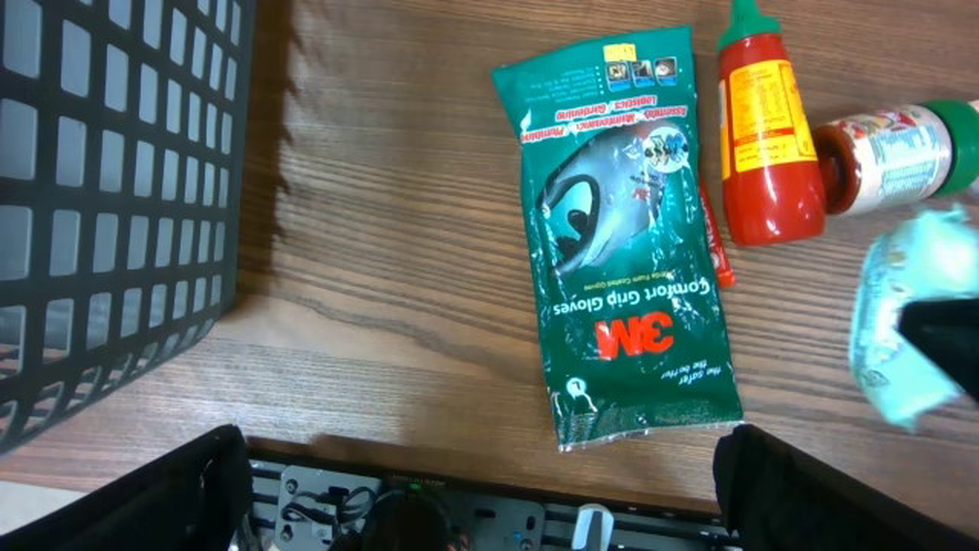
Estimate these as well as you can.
left-right and up-down from the tool axis to the green lid seen at x=753, y=23:
right by 17.8 centimeters; up by 7.9 centimeters
hand lateral shift for the bottle seen at x=770, y=167:
right by 18.2 centimeters
